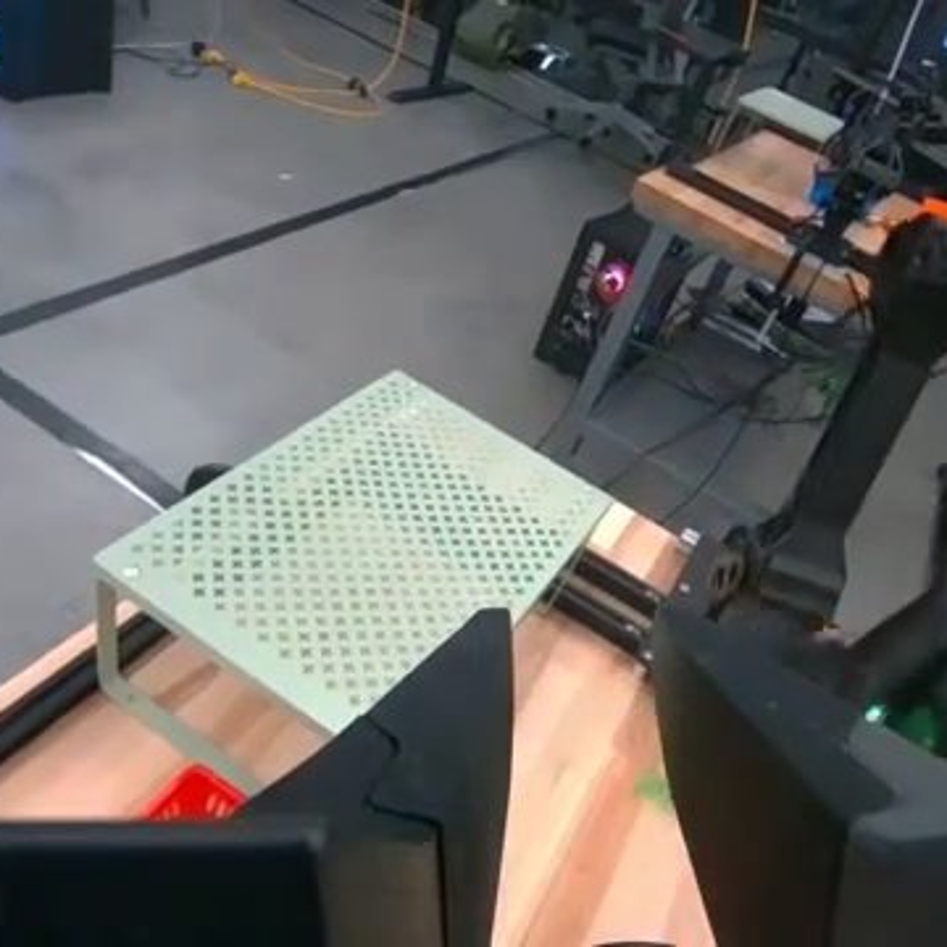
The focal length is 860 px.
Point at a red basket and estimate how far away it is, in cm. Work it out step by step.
Pixel: (206, 790)
Edges: (164, 793), (243, 793)
Size in pixels = 243 - 164 = 79 px
True size ≈ 4.3 cm
Distance from the camera = focal length * true size / size in pixels = 860 * 4.3 / 79 = 46.8 cm
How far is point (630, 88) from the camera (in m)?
4.53
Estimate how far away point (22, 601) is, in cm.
157.6
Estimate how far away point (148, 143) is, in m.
3.20
